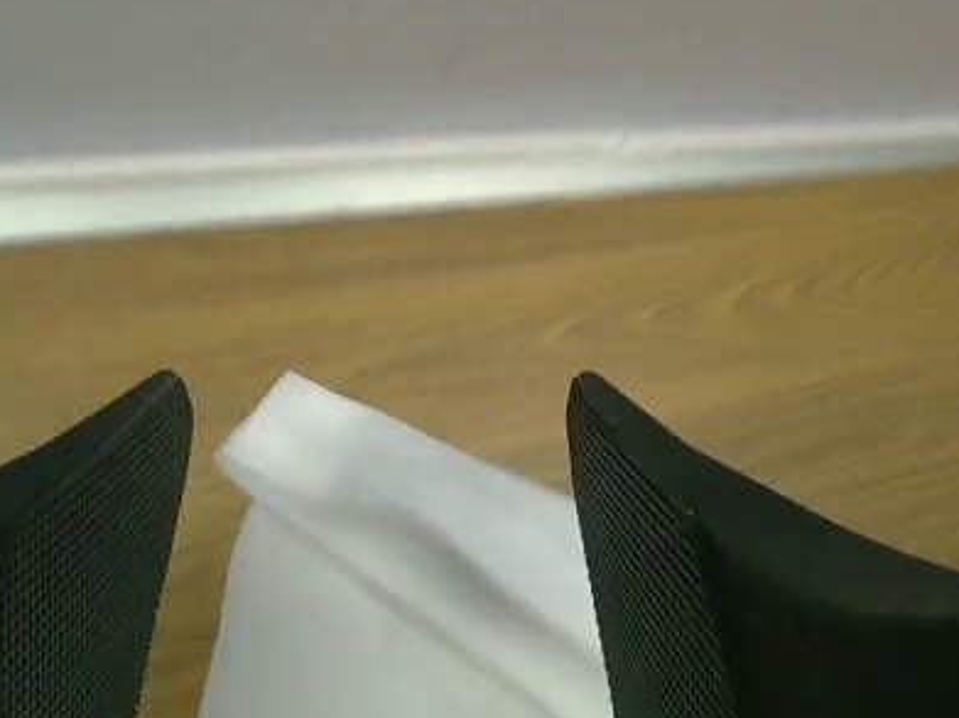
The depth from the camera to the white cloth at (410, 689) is 35.1 cm.
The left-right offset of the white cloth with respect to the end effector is 0.5 cm to the right.
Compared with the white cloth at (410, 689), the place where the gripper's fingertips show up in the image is higher.
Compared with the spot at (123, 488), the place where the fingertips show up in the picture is higher.
